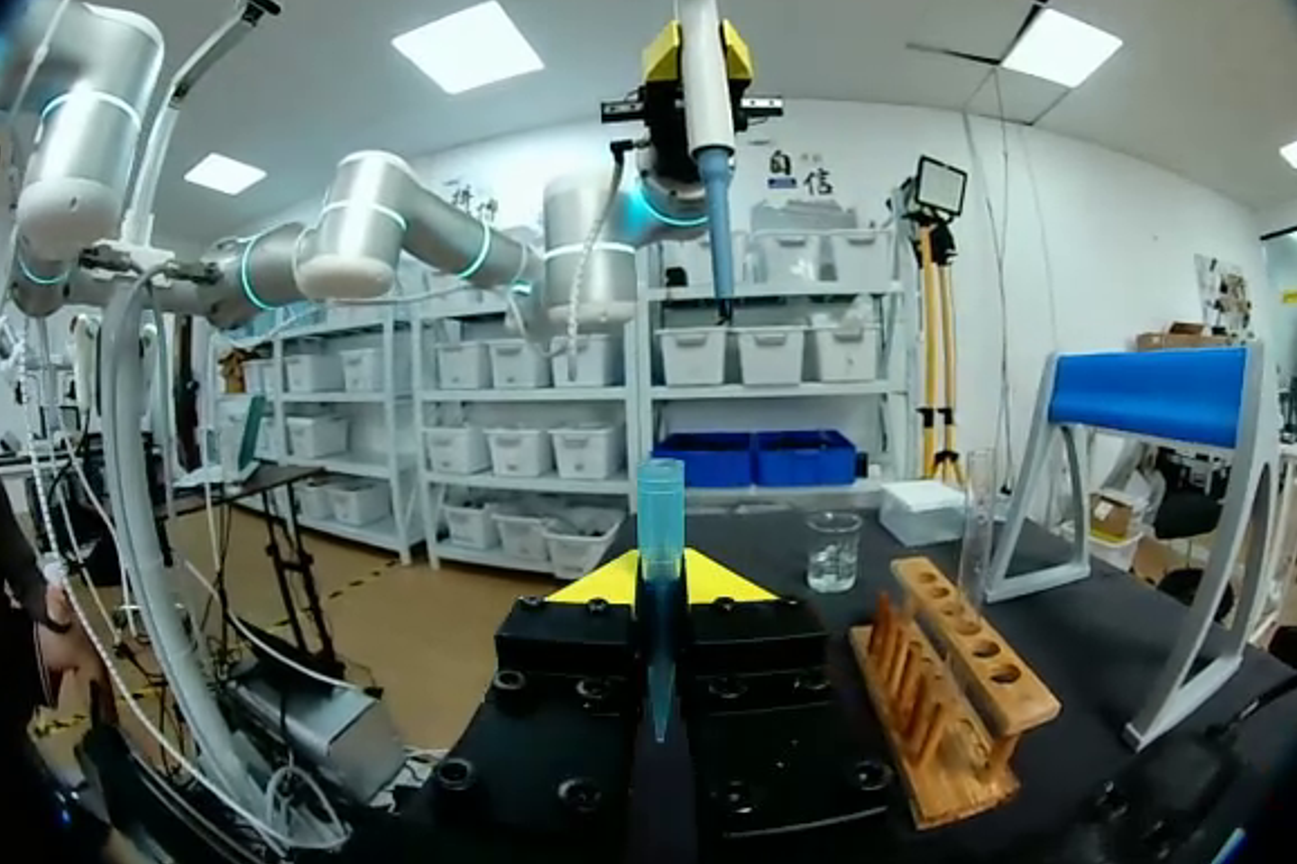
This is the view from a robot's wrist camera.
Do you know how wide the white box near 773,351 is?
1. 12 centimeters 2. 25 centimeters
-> 2
